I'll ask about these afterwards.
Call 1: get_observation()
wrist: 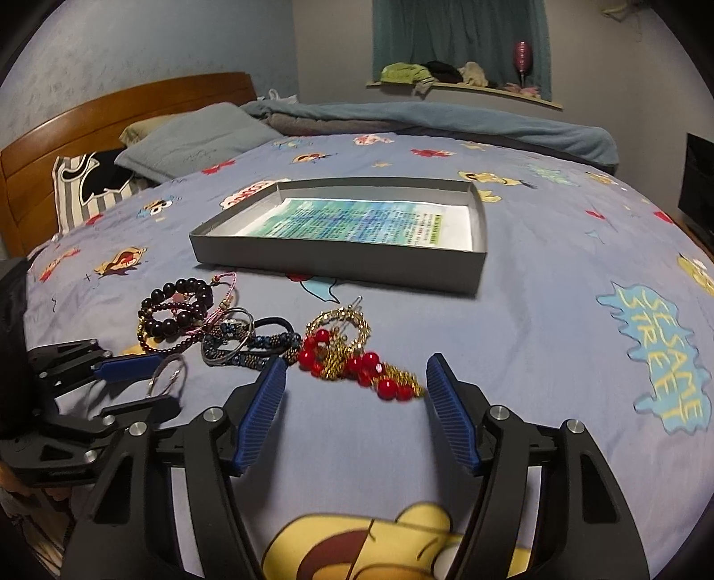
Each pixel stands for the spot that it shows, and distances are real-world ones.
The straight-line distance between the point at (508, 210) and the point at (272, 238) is 29.2 centimetres.
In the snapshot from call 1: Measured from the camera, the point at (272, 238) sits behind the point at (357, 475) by 11.4 centimetres.
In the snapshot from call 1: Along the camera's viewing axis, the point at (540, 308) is 16.4 centimetres out.
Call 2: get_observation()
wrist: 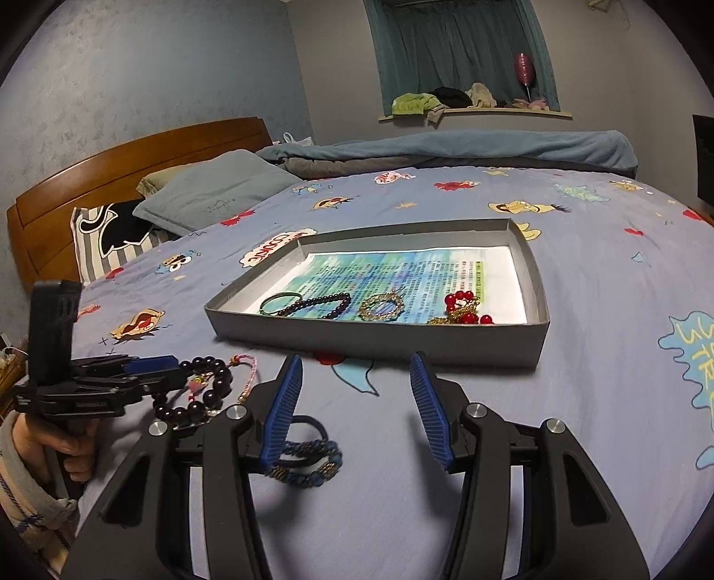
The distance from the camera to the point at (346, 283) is 29.7 centimetres.
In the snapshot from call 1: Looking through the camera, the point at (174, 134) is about 76.0 centimetres away.
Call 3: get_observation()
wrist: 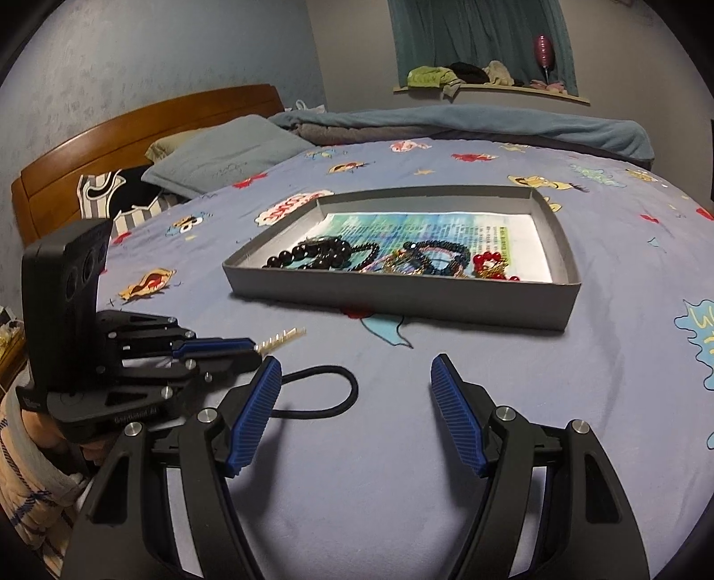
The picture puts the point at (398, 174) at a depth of 53.8 centimetres.
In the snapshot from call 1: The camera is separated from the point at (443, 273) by 18.4 centimetres.
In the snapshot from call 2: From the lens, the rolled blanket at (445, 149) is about 95.3 centimetres away.
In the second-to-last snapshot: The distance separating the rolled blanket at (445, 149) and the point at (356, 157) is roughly 39.4 centimetres.
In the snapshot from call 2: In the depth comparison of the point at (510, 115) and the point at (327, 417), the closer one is the point at (327, 417).
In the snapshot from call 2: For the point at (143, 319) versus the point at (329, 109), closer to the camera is the point at (143, 319).
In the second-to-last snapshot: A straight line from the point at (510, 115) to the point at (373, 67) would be 117.1 centimetres long.
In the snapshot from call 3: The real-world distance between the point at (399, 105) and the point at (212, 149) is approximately 170.3 centimetres.
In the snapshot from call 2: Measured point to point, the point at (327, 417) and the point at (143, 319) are 37.0 centimetres apart.
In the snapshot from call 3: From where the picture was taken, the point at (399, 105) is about 186.5 centimetres away.
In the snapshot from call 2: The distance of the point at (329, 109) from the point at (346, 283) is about 242.8 centimetres.
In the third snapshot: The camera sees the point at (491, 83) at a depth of 147.0 centimetres.
